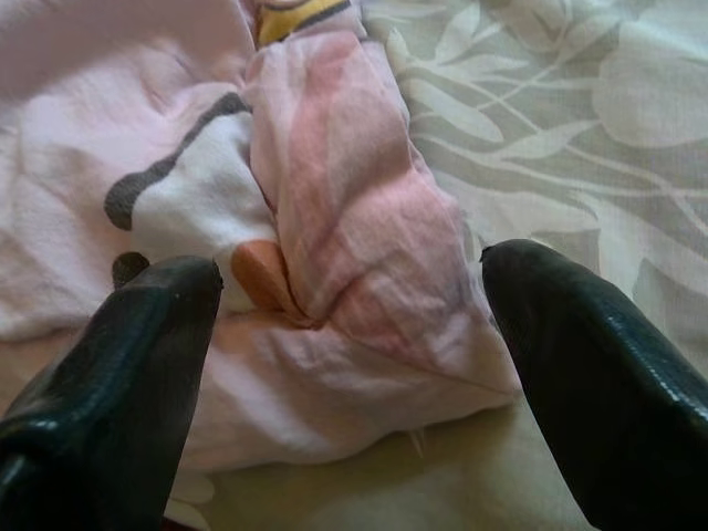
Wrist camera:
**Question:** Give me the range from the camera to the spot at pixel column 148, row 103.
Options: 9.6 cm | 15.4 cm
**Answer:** 15.4 cm

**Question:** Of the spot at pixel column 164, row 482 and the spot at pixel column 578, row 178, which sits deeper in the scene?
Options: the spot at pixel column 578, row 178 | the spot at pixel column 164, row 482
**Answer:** the spot at pixel column 578, row 178

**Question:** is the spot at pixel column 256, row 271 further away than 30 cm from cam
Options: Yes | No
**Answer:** No

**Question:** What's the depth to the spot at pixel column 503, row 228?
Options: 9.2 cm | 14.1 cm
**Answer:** 14.1 cm

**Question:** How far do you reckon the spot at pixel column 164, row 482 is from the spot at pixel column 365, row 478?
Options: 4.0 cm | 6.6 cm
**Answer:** 6.6 cm

